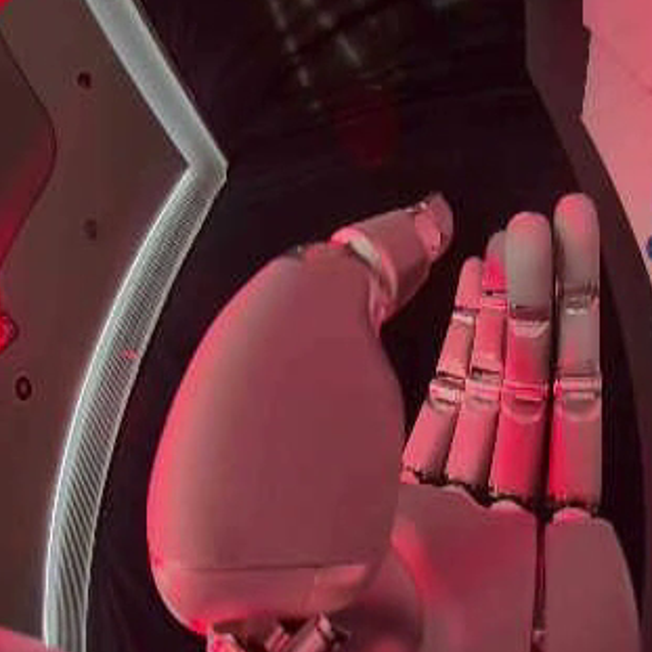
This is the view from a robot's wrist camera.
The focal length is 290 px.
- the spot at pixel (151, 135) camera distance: 1.44 m.
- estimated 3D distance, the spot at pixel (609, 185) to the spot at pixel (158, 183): 1.92 m.
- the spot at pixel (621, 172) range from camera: 0.17 m.
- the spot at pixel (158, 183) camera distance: 1.48 m.
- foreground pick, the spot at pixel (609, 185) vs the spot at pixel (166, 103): The spot at pixel (609, 185).
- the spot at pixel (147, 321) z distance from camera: 1.47 m.
